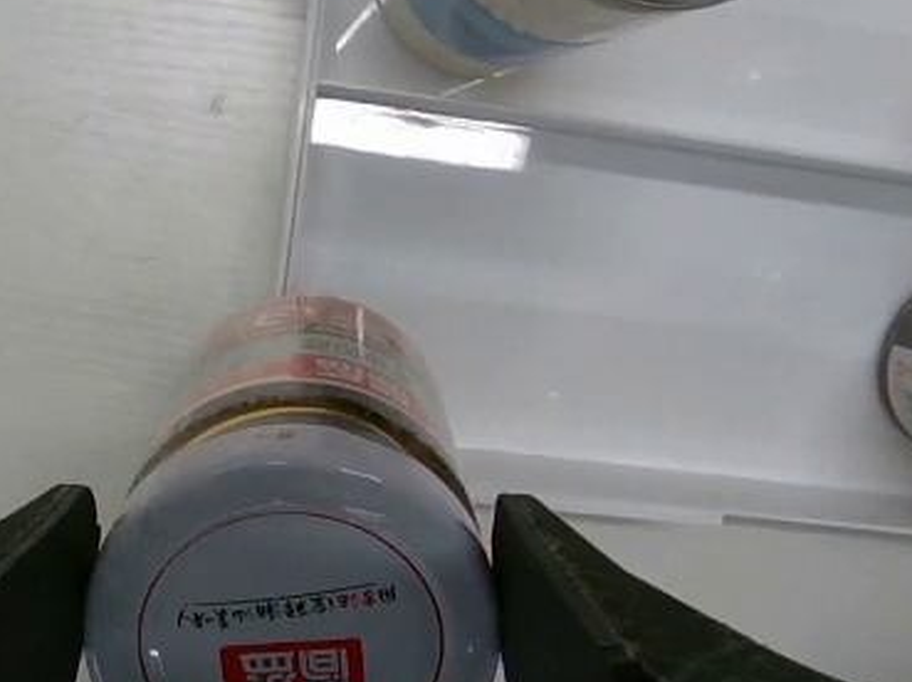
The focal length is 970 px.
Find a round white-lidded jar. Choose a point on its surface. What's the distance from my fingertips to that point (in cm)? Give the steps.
Where the fingertips would meet: at (292, 514), depth: about 14.9 cm
Round white-lidded jar: at (292, 636), depth: about 13.7 cm
Ahead = object depth - fingertip depth = 13.7 - 14.9 = -1.2 cm
Right of the fingertips: about 0.0 cm
Down from the fingertips: about 1.6 cm
Distance = sqrt(ahead^2 + right^2 + down^2) = sqrt((-1.2)^2 + 0.0^2 + 1.6^2) = 2.0 cm
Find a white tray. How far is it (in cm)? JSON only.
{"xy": [651, 245], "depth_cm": 29.7}
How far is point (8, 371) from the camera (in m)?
0.30
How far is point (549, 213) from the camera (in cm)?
29.3
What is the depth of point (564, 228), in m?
0.29
